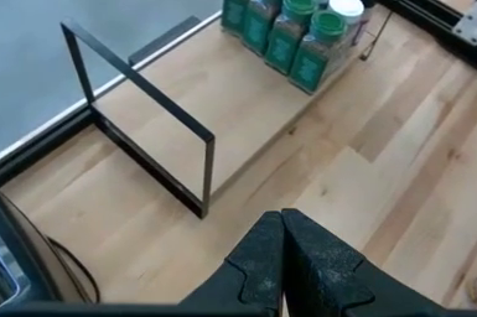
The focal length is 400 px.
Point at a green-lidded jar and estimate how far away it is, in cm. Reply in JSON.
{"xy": [290, 26], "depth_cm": 50.2}
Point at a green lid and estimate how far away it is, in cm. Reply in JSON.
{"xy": [299, 1], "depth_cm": 49.3}
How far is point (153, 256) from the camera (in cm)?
46.6
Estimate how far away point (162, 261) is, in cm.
46.4
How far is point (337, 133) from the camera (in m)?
0.591
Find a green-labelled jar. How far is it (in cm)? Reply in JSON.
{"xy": [328, 26], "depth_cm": 47.9}
